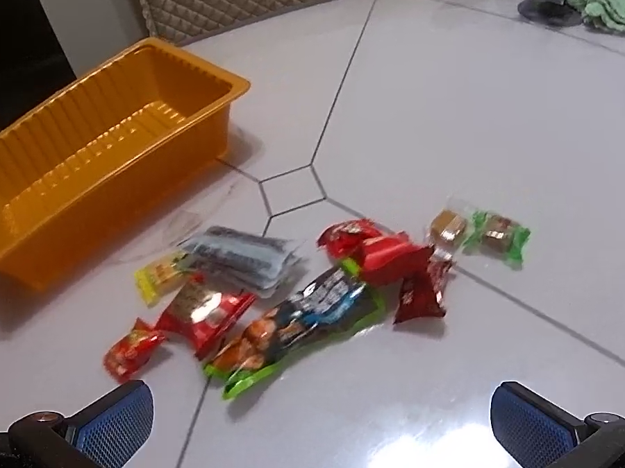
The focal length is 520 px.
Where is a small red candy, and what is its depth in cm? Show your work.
Position in the image: (340, 240)
Edges: (326, 249), (371, 221)
Apparent size = sqrt((371 - 326)^2 + (249 - 221)^2) = 53 px
Physical size ≈ 3.8 cm
Depth = focal length * physical size / apparent size = 520 * 3.8 / 53 = 37.3 cm
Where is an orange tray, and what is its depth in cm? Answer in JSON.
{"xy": [78, 170], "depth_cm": 49.9}
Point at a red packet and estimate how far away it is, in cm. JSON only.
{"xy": [132, 352], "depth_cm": 32.1}
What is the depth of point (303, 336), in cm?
31.0
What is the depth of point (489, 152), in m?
0.41
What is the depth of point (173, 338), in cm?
34.5
